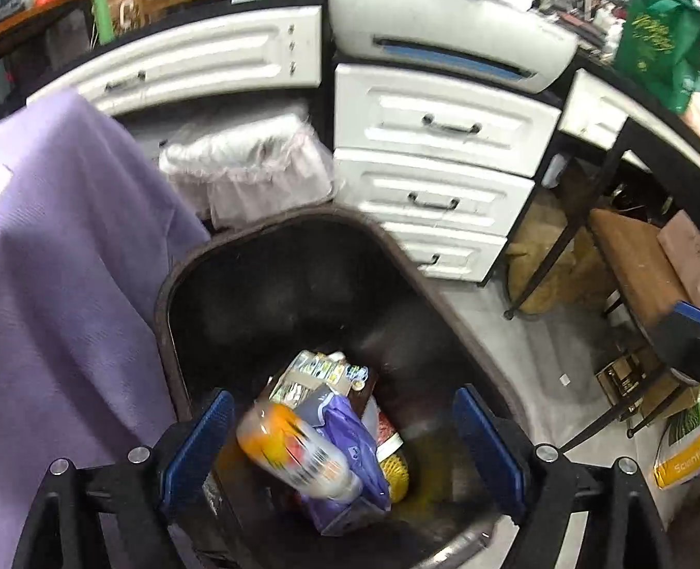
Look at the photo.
More than 200 cm between the camera and pixel (538, 228)? Nope.
More than 9.9 cm between the camera and the dark trash bin at (172, 319)? Yep.
More than 60 cm between the camera and pixel (455, 314)? Nope.
